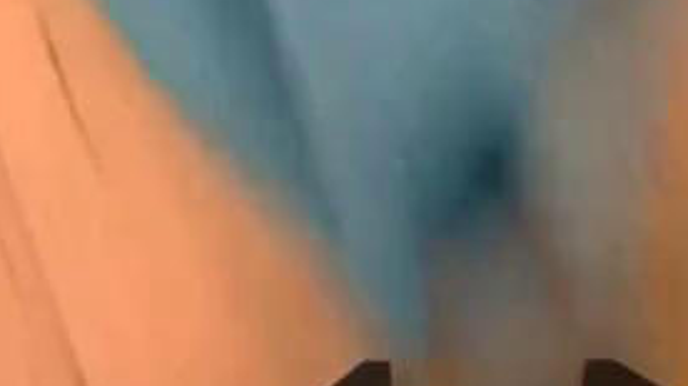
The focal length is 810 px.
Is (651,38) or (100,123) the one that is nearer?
(651,38)

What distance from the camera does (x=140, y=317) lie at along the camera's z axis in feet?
0.402

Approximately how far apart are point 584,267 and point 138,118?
0.068m

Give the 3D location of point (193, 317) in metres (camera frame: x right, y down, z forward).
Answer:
(-0.022, 0.018, 0.120)

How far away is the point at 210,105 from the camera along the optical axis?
12.0 centimetres

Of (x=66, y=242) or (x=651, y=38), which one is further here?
(x=66, y=242)

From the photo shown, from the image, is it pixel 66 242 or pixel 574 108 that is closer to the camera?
pixel 574 108

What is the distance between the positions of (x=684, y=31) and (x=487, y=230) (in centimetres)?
3.6

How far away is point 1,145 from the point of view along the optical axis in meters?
0.130

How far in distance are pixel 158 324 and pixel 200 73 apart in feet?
0.123

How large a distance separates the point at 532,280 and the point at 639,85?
0.029m

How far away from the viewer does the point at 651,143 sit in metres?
0.103

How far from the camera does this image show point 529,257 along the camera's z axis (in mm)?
107

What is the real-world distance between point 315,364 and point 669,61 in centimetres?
6.3

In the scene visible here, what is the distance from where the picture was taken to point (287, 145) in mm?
117

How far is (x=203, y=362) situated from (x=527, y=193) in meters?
0.053

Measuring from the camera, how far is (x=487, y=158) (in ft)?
0.358

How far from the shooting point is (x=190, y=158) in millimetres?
121

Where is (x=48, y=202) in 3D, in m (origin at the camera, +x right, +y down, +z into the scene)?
(-0.044, 0.002, 0.127)

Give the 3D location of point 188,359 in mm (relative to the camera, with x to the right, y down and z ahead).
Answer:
(-23, 25, 120)

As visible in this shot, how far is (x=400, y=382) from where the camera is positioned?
11.1cm
